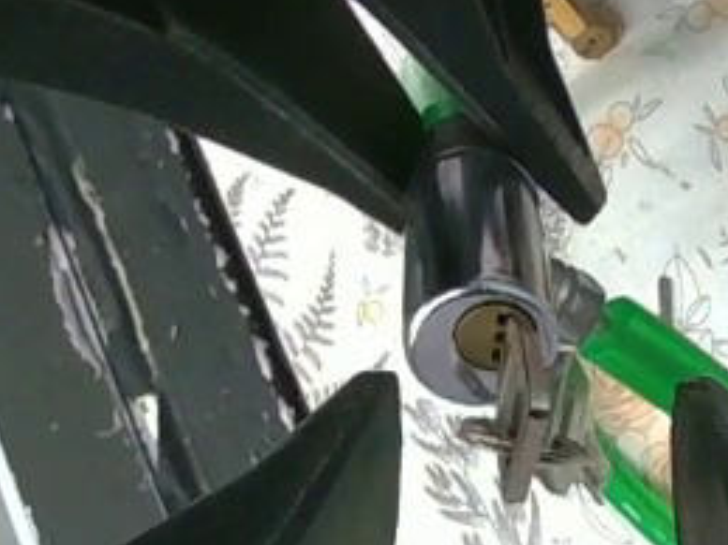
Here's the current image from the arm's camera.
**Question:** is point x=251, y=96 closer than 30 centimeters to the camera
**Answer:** yes

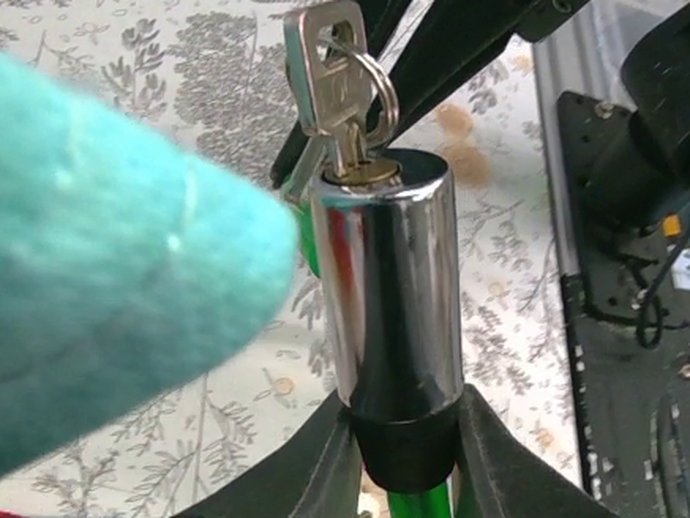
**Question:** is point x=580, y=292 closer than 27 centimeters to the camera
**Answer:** no

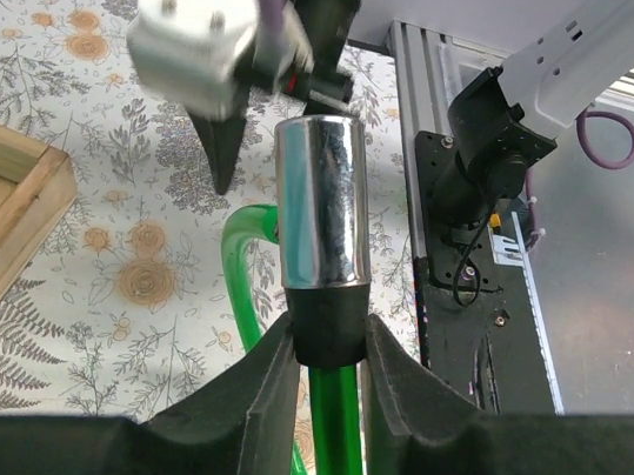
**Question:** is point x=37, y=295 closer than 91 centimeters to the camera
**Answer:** yes

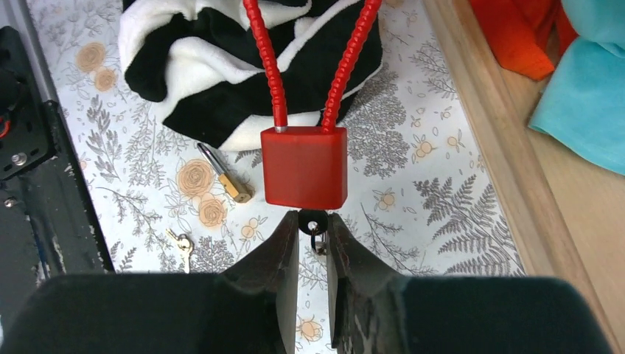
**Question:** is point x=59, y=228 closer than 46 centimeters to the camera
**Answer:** yes

